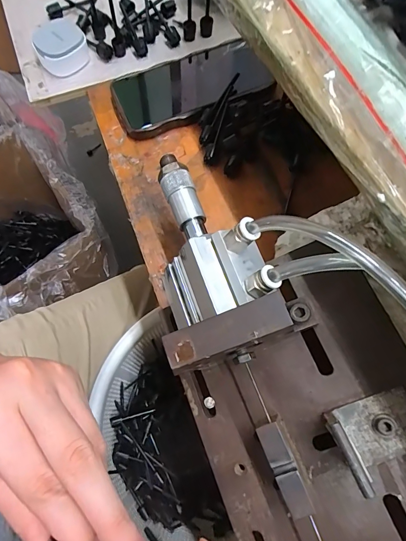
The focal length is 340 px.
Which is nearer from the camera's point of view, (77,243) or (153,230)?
(153,230)

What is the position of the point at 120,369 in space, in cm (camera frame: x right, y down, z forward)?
(-11.7, 13.9, 46.2)

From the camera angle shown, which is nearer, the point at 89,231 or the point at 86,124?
the point at 89,231

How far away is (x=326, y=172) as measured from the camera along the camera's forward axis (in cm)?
33.9

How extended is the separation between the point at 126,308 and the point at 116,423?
0.156 metres

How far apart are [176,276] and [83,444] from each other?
120 millimetres

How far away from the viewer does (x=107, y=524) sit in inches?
5.16

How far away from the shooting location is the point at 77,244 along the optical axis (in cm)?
58.6

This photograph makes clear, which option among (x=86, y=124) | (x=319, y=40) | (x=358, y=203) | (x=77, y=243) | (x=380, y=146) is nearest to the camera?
(x=380, y=146)

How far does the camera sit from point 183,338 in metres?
0.190

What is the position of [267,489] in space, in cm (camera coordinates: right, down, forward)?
(4.1, 14.4, 22.4)

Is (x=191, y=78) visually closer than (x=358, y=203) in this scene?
No

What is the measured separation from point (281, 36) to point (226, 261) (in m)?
0.136

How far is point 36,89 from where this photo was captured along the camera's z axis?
37.6 centimetres

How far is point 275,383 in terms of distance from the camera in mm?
239

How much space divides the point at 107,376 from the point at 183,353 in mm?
293

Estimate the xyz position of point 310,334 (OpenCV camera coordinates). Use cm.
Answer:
(7.3, 4.5, 24.3)

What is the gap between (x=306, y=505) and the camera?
19.1 centimetres

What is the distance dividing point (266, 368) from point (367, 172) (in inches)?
5.45

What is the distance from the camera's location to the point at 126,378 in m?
0.490

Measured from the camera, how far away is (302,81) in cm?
20.3

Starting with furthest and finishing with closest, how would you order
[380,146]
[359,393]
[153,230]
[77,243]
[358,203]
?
[77,243] > [153,230] > [358,203] > [359,393] > [380,146]

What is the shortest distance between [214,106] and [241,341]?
0.257m
